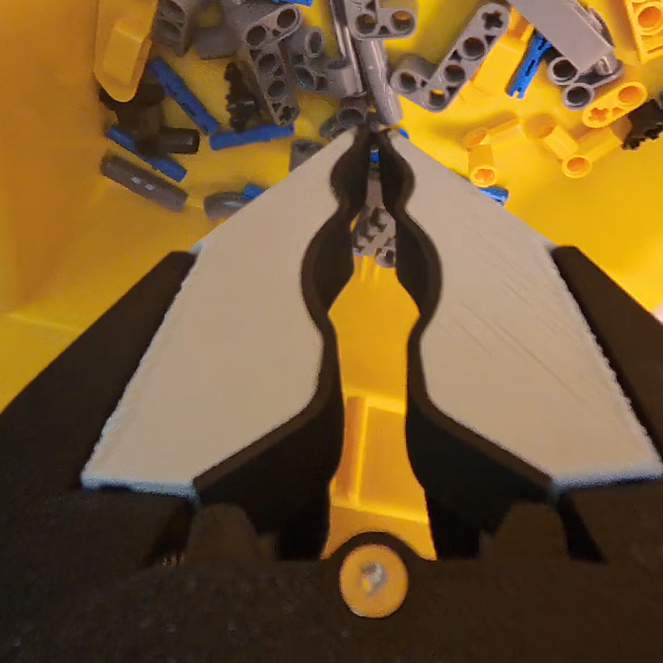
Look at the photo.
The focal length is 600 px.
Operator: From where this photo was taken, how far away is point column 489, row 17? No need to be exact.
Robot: From the look of it, point column 489, row 17 is 11 cm from the camera.
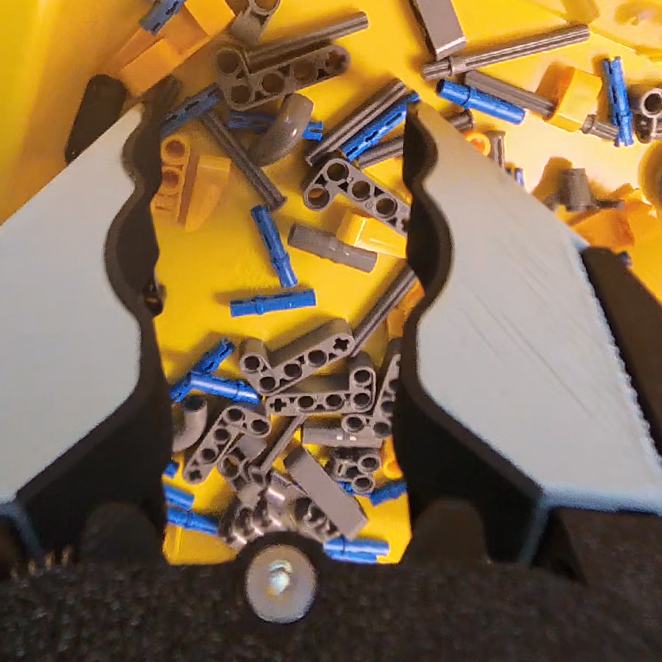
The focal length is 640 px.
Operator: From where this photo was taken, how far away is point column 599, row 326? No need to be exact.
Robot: From the look of it, point column 599, row 326 is 9 cm from the camera.
